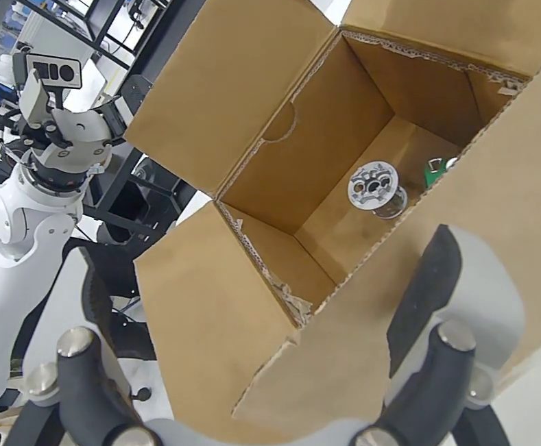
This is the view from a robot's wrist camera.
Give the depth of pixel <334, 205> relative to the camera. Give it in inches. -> It's 18 in away.
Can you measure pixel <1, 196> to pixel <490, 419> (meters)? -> Looks like 0.49 m.
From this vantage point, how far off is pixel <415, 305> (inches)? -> 4 in from the camera.
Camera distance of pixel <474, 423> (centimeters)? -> It's about 7 cm away.
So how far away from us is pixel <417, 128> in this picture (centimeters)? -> That's 42 cm.
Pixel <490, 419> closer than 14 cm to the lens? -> yes
